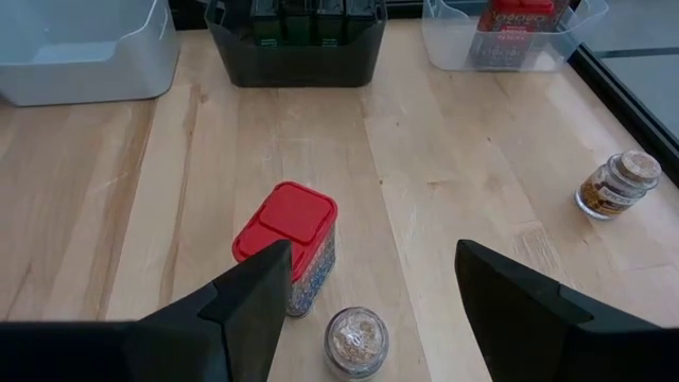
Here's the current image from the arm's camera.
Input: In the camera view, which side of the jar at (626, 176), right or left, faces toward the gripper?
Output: left
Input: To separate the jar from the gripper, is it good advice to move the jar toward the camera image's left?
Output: no
